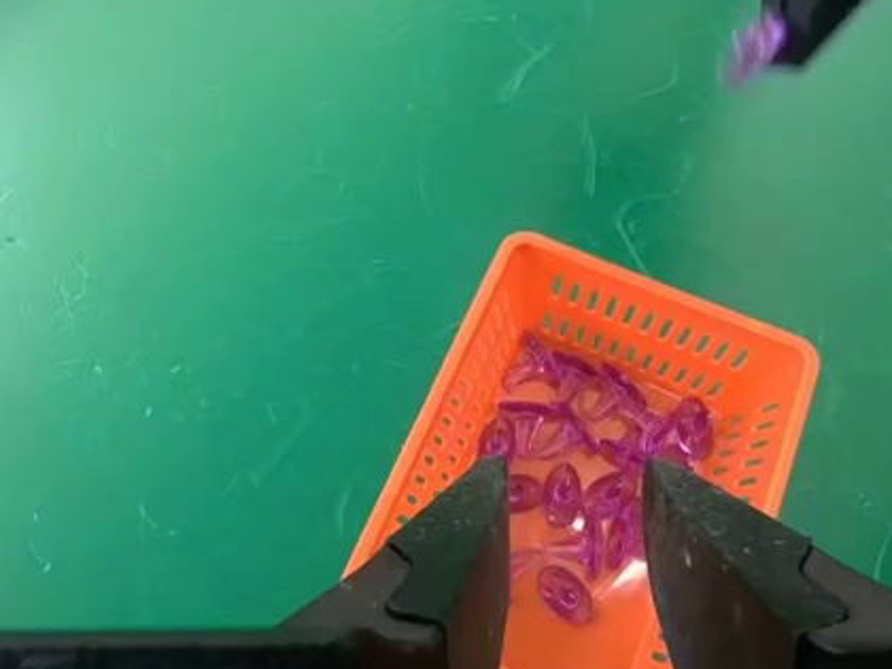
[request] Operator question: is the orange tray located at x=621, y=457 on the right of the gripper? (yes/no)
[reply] yes
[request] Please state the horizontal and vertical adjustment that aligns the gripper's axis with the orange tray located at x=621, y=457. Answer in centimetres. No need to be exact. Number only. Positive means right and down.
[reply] 3, 7
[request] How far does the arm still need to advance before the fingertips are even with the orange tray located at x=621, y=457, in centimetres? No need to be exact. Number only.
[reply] 14
